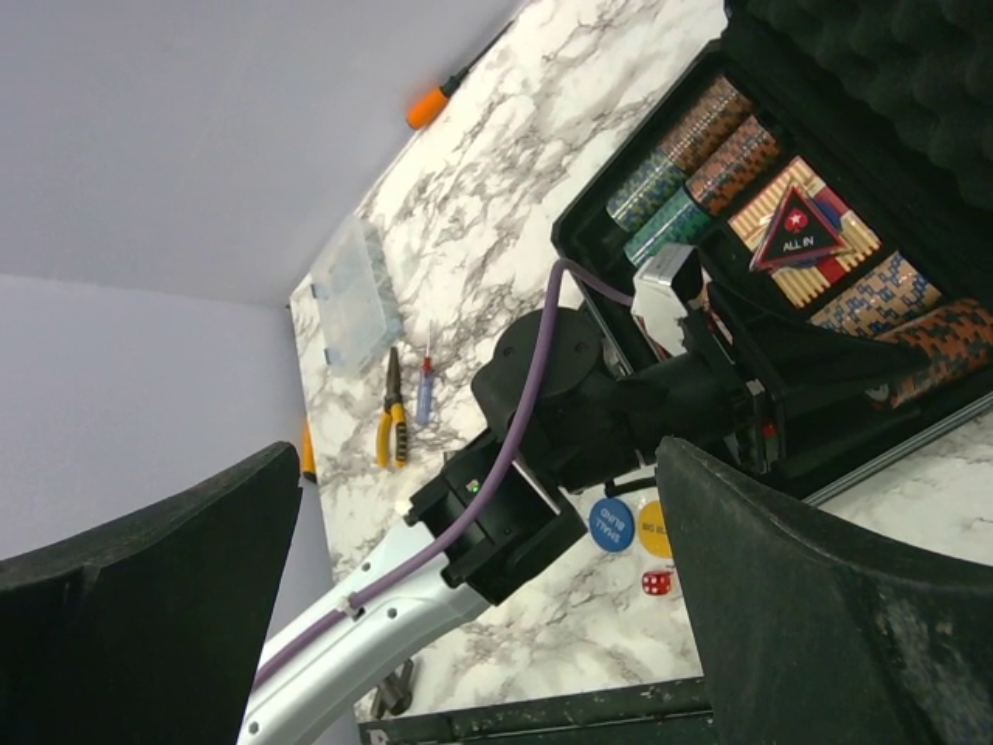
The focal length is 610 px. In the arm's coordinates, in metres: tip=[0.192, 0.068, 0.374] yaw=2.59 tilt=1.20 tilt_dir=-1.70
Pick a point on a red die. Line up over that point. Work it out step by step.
Red die: pixel (657, 582)
Where the gripper would land: (903, 457)
Gap right in the image ≈ -0.185 m
Gap up in the image ≈ -0.098 m
Image right, in the arm's axes = (cos(yaw), sin(yaw)) = (cos(2.59), sin(2.59)) = (-0.852, 0.524)
Image up, in the arm's axes = (-sin(yaw), cos(yaw)) = (-0.524, -0.852)
Move = gap right × image right + gap up × image up = -0.185 × (-0.852, 0.524) + (-0.098) × (-0.524, -0.852) = (0.209, -0.013) m
New position = tip + move = (0.192, 0.068) + (0.209, -0.013) = (0.401, 0.055) m
Distance to move = √(0.209² + (-0.013)²) = 0.209 m
Lined up before the move (within 0.02 m)? 0.209 ≥ 0.02, so no
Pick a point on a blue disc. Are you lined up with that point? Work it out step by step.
Blue disc: pixel (612, 519)
Where the gripper would land: (903, 457)
Gap right in the image ≈ -0.235 m
Gap up in the image ≈ -0.049 m
Image right, in the arm's axes = (cos(yaw), sin(yaw)) = (cos(2.59), sin(2.59)) = (-0.852, 0.524)
Image up, in the arm's axes = (-sin(yaw), cos(yaw)) = (-0.524, -0.852)
Move = gap right × image right + gap up × image up = -0.235 × (-0.852, 0.524) + (-0.049) × (-0.524, -0.852) = (0.226, -0.081) m
New position = tip + move = (0.192, 0.068) + (0.226, -0.081) = (0.418, -0.013) m
Distance to move = √(0.226² + (-0.081)²) = 0.240 m
Lined up (within 0.02 m)? 0.240 ≥ 0.02, so no
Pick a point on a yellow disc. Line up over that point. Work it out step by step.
Yellow disc: pixel (649, 520)
Where the gripper would land: (903, 457)
Gap right in the image ≈ -0.197 m
Gap up in the image ≈ -0.048 m
Image right, in the arm's axes = (cos(yaw), sin(yaw)) = (cos(2.59), sin(2.59)) = (-0.852, 0.524)
Image up, in the arm's axes = (-sin(yaw), cos(yaw)) = (-0.524, -0.852)
Move = gap right × image right + gap up × image up = -0.197 × (-0.852, 0.524) + (-0.048) × (-0.524, -0.852) = (0.193, -0.062) m
New position = tip + move = (0.192, 0.068) + (0.193, -0.062) = (0.385, 0.006) m
Distance to move = √(0.193² + (-0.062)²) = 0.203 m
Lined up before the move (within 0.02 m)? 0.203 ≥ 0.02, so no
